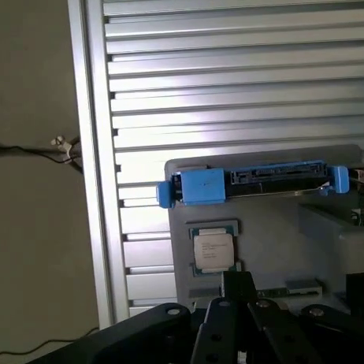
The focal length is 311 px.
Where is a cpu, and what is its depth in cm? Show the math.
Position in the image: (213, 250)
Endpoints: (212, 228), (215, 272)
Apparent size = sqrt((215 - 212)^2 + (272 - 228)^2) = 44 px
Physical size ≈ 4.8 cm
Distance from the camera = focal length * physical size / apparent size = 311 * 4.8 / 44 = 33.9 cm
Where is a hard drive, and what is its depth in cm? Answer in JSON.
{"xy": [251, 182], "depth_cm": 19.3}
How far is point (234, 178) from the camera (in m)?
0.193
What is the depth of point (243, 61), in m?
0.336
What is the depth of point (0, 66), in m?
1.159
